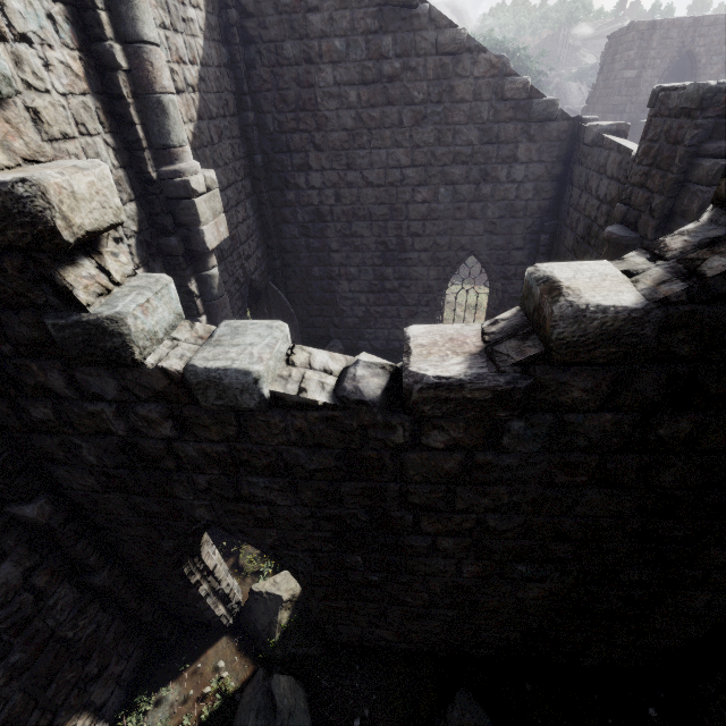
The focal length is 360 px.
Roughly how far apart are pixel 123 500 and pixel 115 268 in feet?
9.15

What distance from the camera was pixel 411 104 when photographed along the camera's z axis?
9.38 m

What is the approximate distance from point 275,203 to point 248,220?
128cm

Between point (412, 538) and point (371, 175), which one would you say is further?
point (371, 175)

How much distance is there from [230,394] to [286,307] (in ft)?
27.4

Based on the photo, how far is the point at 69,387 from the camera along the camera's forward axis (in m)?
3.33

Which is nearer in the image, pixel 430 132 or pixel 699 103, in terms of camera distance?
pixel 699 103

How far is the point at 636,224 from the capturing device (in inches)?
245

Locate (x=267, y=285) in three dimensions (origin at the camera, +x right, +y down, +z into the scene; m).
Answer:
(-2.88, -2.33, 10.89)

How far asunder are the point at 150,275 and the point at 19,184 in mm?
1138

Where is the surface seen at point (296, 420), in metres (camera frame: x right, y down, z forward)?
(-0.59, 0.51, 3.25)

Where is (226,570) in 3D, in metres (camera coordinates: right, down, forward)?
(-2.47, 3.74, 6.56)

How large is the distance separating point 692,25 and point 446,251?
889 inches

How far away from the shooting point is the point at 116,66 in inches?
206

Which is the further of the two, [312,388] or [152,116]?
[152,116]

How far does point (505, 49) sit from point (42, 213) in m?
44.5

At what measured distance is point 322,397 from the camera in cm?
313

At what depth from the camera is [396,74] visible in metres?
9.06

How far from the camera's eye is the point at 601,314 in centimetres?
239

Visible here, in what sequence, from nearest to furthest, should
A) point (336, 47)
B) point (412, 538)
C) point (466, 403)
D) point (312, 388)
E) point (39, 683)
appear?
1. point (466, 403)
2. point (312, 388)
3. point (412, 538)
4. point (39, 683)
5. point (336, 47)

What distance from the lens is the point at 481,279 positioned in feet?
61.2

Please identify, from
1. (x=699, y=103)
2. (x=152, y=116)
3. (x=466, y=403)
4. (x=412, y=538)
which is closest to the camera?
(x=466, y=403)

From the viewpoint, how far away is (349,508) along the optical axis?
394 centimetres
